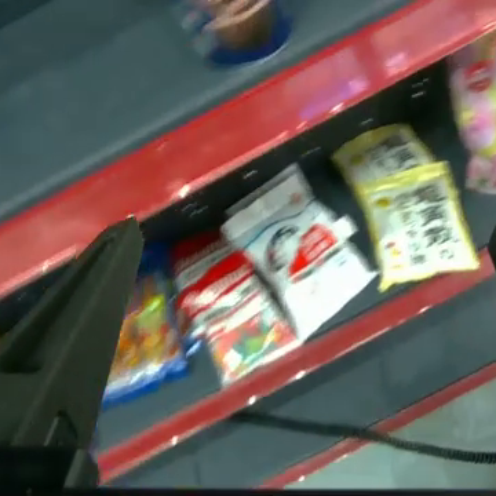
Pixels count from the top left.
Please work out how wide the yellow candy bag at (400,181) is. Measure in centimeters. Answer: 13.7 cm
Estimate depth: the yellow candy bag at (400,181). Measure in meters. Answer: 0.709 m
